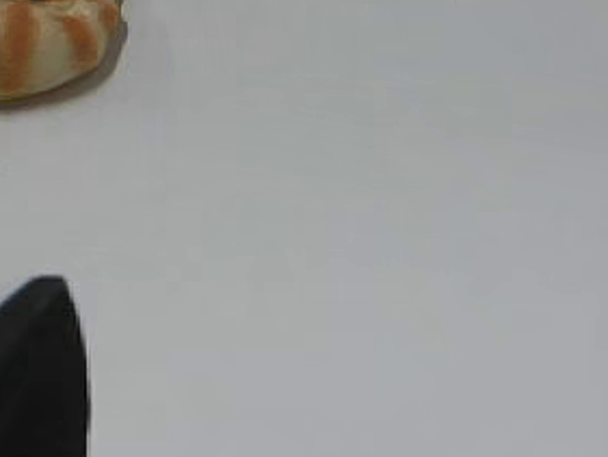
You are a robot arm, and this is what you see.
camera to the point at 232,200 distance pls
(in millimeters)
416 mm or so.
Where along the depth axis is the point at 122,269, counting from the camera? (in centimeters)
I'd estimate 39.8 cm.
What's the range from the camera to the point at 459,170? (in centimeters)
Roughly 42.1 cm.
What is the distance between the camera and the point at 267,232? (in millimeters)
Its depth is about 405 mm.
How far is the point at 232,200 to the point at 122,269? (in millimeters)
About 50 mm.
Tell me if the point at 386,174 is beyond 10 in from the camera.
Yes.
